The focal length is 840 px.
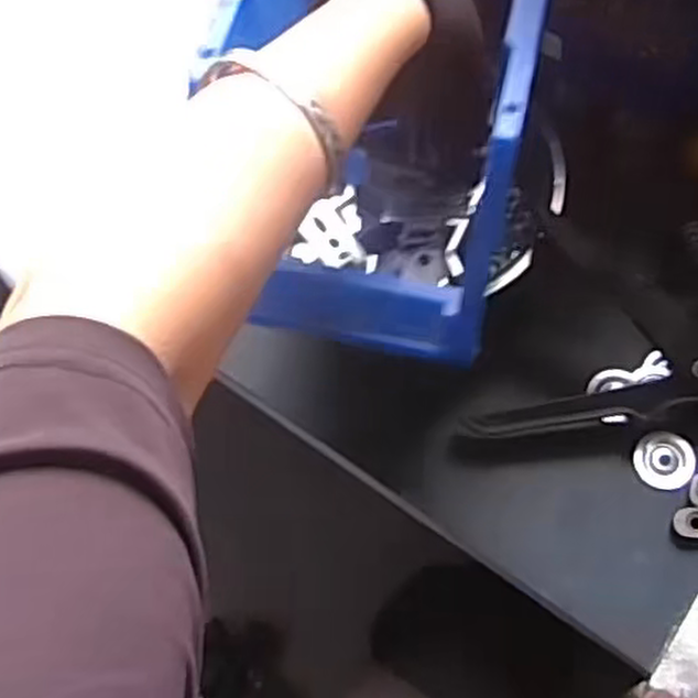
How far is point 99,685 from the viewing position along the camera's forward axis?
0.20m

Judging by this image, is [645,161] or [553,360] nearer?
[553,360]

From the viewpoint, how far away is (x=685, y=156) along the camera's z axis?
1.840ft

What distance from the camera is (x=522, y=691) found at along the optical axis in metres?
0.58

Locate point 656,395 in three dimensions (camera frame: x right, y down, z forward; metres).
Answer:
(0.185, 0.029, 0.484)

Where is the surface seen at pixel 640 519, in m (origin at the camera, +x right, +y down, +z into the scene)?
(0.174, 0.102, 0.478)

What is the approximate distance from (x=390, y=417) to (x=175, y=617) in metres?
0.31

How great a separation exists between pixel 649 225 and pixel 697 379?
15.6 cm

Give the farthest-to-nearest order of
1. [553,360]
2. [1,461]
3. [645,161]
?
[645,161]
[553,360]
[1,461]

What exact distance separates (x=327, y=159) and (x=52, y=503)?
175mm

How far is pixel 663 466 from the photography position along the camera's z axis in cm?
48.8

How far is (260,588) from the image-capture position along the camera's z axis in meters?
1.06

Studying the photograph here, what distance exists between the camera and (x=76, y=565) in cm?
21.8

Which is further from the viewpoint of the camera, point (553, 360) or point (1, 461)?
point (553, 360)

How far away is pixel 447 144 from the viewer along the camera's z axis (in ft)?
1.55

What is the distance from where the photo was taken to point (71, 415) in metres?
0.24

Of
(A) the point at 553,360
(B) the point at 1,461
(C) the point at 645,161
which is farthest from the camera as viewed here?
(C) the point at 645,161

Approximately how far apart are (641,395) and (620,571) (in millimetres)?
105

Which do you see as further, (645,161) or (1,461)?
(645,161)

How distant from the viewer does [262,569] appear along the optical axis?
1.06 m

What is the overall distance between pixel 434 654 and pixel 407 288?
1.043 feet

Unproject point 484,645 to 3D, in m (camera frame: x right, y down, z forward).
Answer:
(0.102, 0.220, 0.596)

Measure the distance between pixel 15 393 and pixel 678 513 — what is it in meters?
0.37
